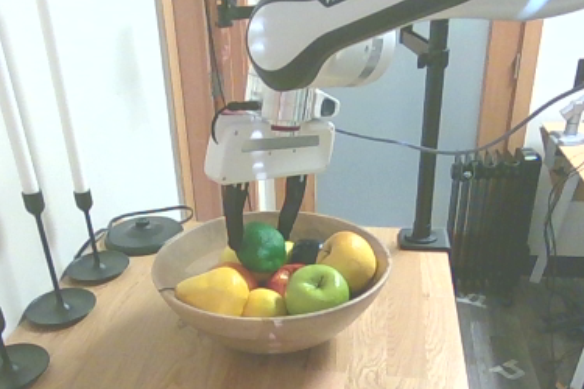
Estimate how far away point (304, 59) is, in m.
0.587
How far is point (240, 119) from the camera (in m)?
0.734
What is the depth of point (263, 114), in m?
0.740
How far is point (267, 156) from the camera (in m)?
0.771
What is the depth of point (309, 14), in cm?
57.1
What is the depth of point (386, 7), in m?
0.529
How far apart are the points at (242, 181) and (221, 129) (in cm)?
7.5
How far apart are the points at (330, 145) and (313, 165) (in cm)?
3.6
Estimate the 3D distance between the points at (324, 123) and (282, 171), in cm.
8.4
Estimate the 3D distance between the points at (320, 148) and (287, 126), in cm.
8.8
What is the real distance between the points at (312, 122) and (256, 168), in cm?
9.8
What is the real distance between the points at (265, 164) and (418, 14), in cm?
29.2
